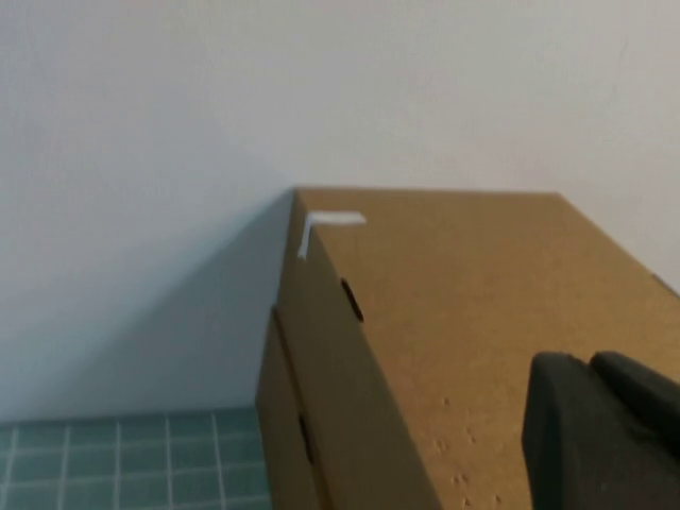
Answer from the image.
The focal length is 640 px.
What is the distance between the camera and the surface at [441, 384], in mm? Roughly is fine.
Answer:
364 millimeters.
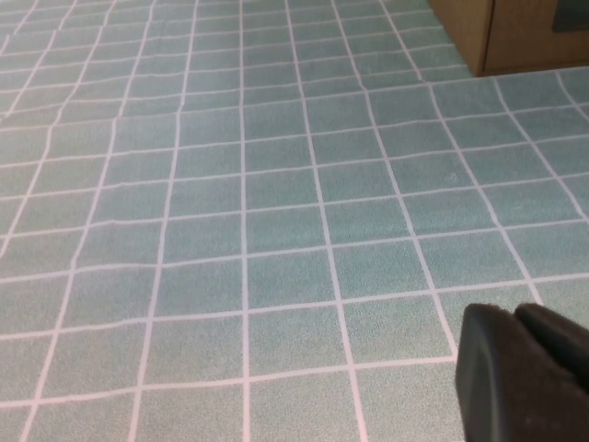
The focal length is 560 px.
What is the distance between the camera and the surface at [52, 140], in mm? Roughly is fine.
Answer:
417 millimeters.
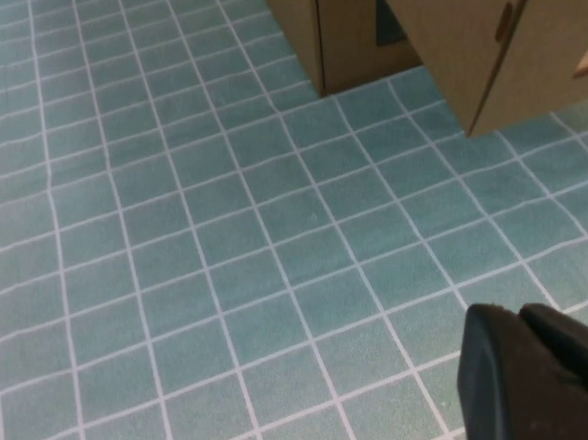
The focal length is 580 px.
What is the distance between the camera and the surface at [242, 121], in mm? Roughly is fine.
Answer:
484 millimeters.
